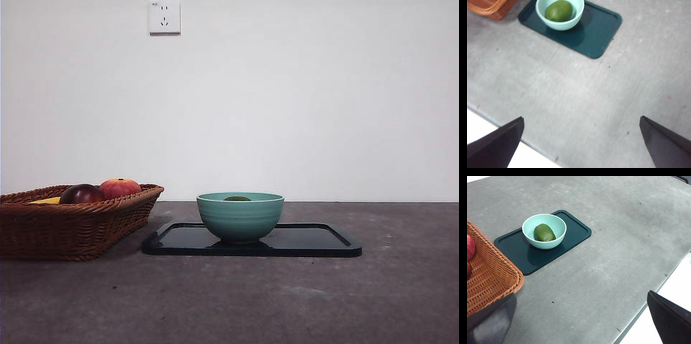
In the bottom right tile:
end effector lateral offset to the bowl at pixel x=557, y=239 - Left: 3 inches
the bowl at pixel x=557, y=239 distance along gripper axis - 14 inches
